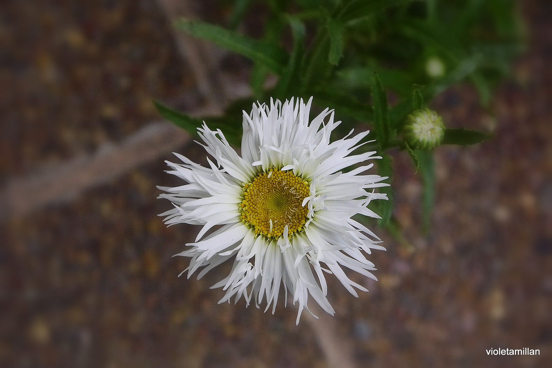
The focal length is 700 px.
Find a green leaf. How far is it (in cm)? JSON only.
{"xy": [238, 43], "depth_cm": 29.7}
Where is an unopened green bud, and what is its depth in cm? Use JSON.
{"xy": [424, 129], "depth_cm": 27.8}
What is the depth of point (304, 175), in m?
0.272
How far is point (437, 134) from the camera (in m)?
0.281
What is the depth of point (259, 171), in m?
0.277
